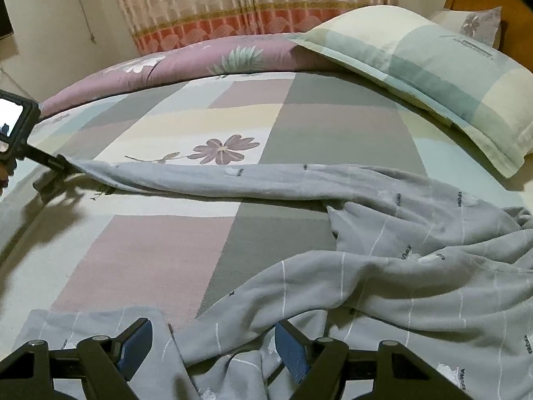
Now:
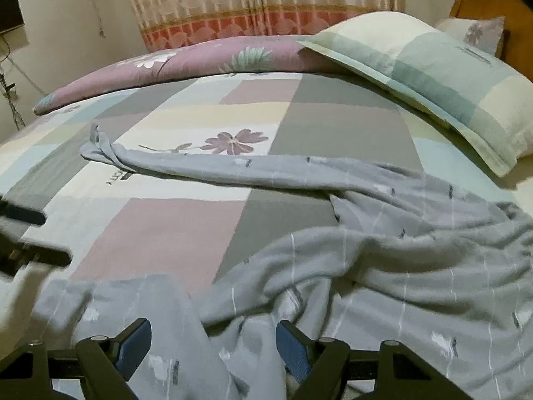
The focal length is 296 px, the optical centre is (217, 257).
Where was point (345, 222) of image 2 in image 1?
[344, 240]
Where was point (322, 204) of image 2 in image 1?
[318, 218]
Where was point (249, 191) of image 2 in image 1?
[238, 205]
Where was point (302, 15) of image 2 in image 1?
[294, 13]
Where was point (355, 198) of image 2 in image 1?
[355, 210]
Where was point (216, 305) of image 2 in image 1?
[199, 343]
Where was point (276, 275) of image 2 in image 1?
[265, 309]
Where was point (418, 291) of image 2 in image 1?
[423, 318]
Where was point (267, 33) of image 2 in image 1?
[259, 32]
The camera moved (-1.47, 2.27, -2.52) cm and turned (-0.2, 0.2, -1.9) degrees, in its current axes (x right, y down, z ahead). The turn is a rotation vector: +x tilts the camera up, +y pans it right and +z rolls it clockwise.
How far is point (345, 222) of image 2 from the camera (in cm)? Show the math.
Same point in image 1: (344, 240)
Lens distortion: too large to triangulate
Depth by eye ≈ 28.1 cm
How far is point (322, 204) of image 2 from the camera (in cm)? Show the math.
Same point in image 1: (318, 218)
Lens distortion: too large to triangulate
Depth by eye ≈ 32.1 cm
